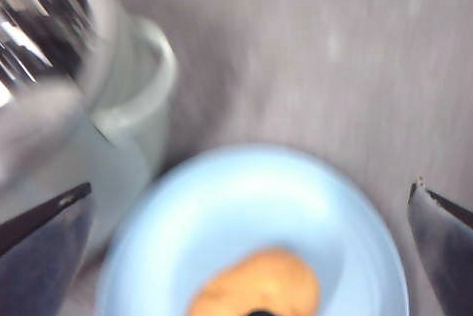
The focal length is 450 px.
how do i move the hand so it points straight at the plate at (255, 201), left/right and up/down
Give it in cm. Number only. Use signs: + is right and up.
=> (0.2, -11.5)
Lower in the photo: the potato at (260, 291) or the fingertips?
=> the potato at (260, 291)
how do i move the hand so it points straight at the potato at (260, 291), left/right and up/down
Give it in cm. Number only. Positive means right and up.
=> (0.4, -11.6)
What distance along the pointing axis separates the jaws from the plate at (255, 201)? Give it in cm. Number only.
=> 17.4
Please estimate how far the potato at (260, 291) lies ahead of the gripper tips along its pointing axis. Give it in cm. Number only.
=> 8.5
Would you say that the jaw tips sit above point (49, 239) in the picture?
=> yes
